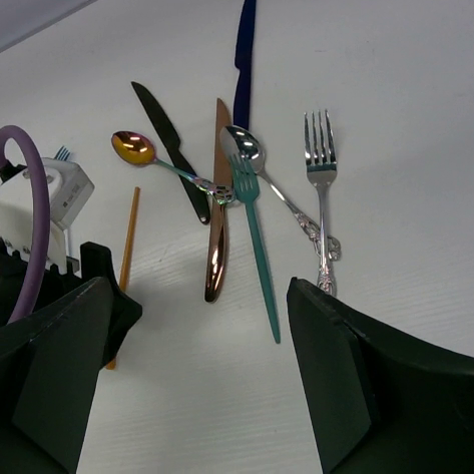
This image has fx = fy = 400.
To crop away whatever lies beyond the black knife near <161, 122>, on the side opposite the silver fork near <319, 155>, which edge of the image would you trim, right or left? left
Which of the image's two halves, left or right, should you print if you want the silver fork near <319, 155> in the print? right
